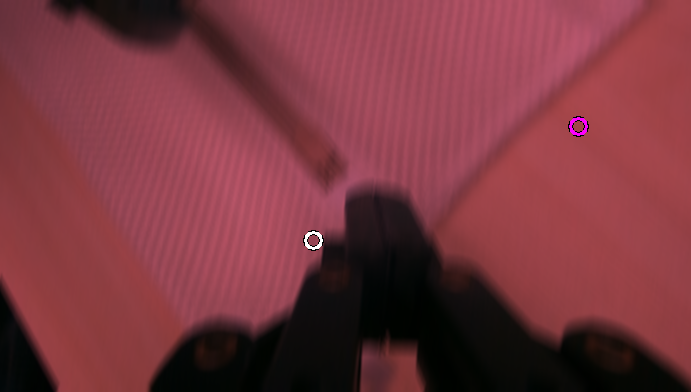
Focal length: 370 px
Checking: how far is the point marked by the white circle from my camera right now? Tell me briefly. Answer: It's about 13.6cm away.
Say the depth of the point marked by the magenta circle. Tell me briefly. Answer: Approximately 13.8cm.
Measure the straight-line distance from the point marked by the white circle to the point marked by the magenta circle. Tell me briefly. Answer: Best guess: 10.9cm.
